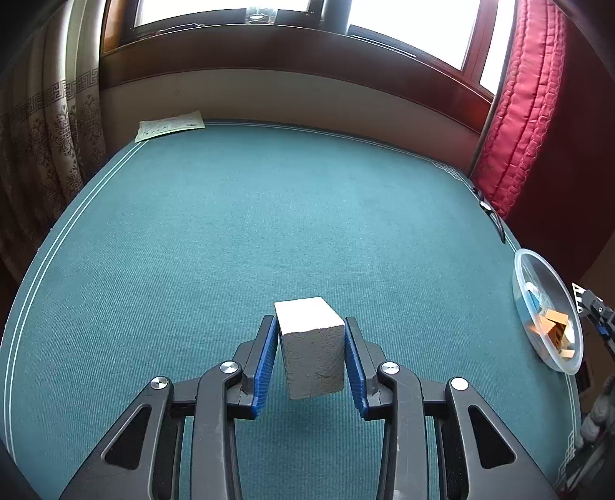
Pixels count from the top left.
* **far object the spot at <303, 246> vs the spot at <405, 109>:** the spot at <405, 109>
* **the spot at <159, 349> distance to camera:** 5.3 inches
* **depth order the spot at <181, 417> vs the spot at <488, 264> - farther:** the spot at <488, 264>
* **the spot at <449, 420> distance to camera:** 2.1 inches
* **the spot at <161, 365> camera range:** 5.1 inches
